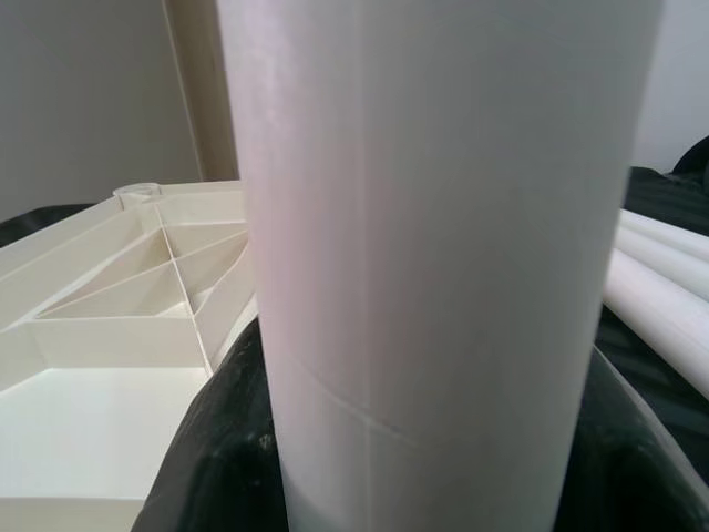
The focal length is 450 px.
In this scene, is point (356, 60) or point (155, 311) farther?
point (155, 311)

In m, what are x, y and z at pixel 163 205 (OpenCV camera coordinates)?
(-0.189, -0.052, 0.442)

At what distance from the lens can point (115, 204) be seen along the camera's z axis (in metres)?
0.452

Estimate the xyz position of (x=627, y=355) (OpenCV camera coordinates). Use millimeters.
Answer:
(138, 49, 226)

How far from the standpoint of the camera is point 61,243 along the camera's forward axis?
37.2cm

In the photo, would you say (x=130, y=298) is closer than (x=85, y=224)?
Yes

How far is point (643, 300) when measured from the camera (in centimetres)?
23.0

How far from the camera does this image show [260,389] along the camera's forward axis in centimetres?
6.3

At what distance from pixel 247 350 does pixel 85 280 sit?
0.994 ft

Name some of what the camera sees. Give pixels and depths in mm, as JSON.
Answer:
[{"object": "tube", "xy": [443, 256], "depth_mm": 46}]

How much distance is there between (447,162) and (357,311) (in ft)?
0.062

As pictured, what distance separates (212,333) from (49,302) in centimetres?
14.3

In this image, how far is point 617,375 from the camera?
70 millimetres

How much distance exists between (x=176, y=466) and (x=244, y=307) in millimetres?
233

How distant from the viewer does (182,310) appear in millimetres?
277

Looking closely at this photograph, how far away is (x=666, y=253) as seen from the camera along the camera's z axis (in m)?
0.249

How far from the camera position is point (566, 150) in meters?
0.044

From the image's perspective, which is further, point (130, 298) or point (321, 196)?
point (130, 298)
